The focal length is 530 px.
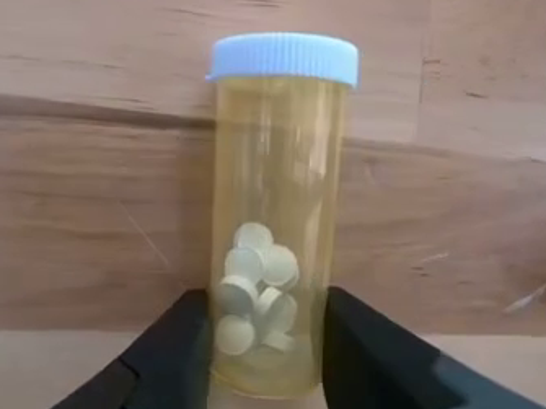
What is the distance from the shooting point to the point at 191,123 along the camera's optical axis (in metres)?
0.109

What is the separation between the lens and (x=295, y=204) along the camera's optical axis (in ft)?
0.319

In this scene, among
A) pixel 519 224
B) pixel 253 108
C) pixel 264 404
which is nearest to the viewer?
pixel 253 108

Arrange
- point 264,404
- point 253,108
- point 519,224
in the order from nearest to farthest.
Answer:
point 253,108, point 264,404, point 519,224

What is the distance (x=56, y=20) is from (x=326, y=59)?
0.052 meters

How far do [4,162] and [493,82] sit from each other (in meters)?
0.113

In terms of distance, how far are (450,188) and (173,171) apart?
0.222 feet

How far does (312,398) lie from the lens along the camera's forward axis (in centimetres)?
12.3

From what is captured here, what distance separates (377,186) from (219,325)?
5.0 cm

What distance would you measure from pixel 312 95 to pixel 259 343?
4.6 cm

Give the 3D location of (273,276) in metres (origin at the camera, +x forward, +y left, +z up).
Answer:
(0.097, 0.000, -0.013)

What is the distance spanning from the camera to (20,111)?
0.316ft

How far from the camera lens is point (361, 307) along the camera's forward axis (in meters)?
0.095

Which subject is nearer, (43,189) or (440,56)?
(43,189)

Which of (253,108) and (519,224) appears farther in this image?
(519,224)

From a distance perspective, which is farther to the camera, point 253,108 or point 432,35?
point 432,35

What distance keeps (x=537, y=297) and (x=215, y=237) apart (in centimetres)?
9.2

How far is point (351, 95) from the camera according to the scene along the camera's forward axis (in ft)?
0.399

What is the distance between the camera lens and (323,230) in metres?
0.101

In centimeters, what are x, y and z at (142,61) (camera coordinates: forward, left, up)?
(10.4, 2.6, 2.9)

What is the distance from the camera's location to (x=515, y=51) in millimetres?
137

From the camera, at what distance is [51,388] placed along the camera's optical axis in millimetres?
101

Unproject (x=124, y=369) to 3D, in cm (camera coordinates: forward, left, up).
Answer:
(6.8, 2.0, -2.2)
